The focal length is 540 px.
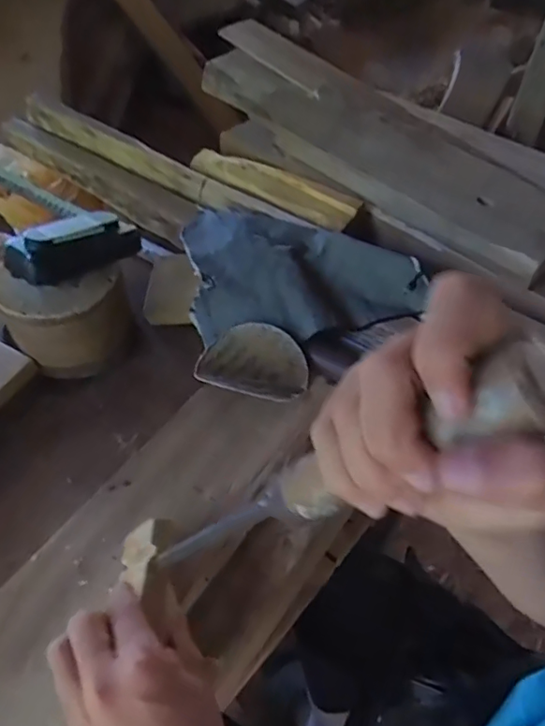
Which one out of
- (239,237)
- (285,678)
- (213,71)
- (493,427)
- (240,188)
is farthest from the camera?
(285,678)

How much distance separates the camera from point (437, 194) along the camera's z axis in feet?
1.714

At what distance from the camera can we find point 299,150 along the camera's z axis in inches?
24.23

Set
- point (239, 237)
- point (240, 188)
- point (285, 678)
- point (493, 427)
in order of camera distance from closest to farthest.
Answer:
point (493, 427) < point (239, 237) < point (240, 188) < point (285, 678)

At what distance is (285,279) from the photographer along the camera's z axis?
0.485 metres

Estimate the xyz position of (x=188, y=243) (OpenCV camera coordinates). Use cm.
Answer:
(-8.3, -11.8, 53.9)

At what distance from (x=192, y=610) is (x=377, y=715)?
0.525ft

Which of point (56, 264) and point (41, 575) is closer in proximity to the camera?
point (41, 575)

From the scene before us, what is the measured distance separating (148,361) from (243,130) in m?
0.332

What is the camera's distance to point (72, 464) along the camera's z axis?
41.2cm

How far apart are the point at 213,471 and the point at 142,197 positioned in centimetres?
34.8

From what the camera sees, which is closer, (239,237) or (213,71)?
(239,237)

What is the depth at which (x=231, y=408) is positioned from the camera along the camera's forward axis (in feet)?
1.348

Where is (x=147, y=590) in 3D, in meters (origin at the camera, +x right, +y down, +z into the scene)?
(-0.071, 0.129, 0.300)

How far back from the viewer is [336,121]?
0.609 metres

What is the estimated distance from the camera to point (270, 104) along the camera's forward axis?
2.062ft

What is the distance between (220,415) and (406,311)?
19.8 centimetres

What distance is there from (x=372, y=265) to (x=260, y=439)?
0.653 feet

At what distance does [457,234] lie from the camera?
1.666 feet

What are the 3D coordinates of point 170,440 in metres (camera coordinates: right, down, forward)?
(-0.076, 0.058, 0.400)

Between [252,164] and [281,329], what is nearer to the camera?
[281,329]

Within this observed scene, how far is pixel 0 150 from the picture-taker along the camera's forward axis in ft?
2.258

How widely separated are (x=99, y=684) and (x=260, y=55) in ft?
2.490
